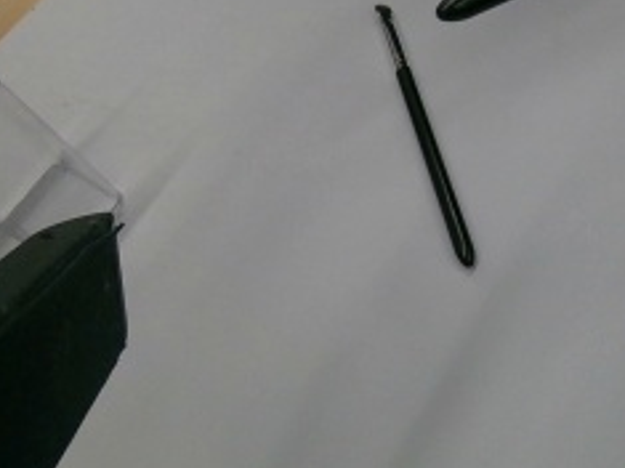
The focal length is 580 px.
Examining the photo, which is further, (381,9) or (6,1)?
(6,1)

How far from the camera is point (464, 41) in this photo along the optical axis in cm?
26.8

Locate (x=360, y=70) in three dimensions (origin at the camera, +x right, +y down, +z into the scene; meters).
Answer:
(0.023, -0.080, 0.278)

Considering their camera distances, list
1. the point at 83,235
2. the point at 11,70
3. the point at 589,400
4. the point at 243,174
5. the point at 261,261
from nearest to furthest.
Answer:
1. the point at 83,235
2. the point at 589,400
3. the point at 261,261
4. the point at 243,174
5. the point at 11,70

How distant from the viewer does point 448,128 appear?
0.815ft

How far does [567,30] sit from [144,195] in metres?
0.212

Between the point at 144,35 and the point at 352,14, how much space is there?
127mm

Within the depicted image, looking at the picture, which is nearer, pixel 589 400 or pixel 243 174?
pixel 589 400

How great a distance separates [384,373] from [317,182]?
0.292 feet

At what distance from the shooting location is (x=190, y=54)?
12.54 inches

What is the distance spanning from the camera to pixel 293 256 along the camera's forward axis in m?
0.242

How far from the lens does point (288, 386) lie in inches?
8.57

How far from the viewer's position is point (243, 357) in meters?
0.228

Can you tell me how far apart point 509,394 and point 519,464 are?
0.021m

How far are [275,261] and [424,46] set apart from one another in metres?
0.127

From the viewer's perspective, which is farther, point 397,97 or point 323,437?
point 397,97

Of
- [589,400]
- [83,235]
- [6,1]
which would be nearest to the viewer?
[83,235]

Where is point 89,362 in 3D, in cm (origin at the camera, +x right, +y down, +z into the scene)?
(-3.2, 1.8, 8.4)

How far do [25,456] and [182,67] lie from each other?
0.276m

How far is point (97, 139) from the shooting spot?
30.8 cm

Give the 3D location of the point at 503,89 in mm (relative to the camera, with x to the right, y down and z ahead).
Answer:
(84, -64, 250)

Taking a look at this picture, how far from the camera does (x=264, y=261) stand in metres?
0.245

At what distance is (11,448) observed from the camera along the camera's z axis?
6.7cm
